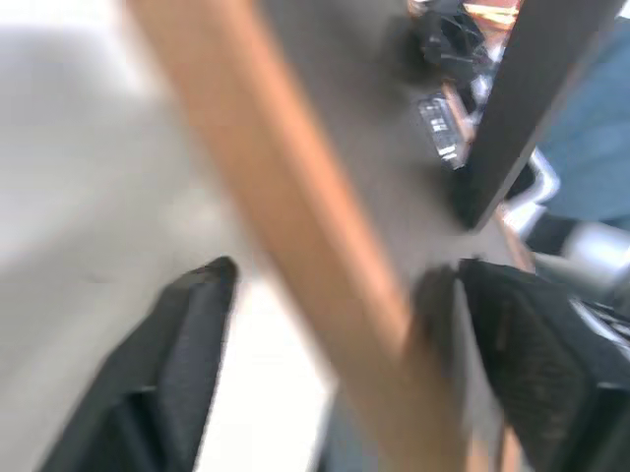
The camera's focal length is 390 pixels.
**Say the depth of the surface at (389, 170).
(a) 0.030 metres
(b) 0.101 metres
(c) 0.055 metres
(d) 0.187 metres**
(b)

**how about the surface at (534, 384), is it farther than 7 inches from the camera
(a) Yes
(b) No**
(b)

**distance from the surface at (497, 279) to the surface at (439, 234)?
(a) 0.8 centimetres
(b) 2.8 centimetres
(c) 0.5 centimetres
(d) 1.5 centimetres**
(b)

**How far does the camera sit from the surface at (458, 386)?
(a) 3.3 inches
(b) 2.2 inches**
(a)

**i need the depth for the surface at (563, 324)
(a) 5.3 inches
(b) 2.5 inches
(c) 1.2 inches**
(b)

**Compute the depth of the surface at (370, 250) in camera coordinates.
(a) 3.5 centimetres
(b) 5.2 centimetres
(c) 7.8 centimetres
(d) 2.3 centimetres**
(c)

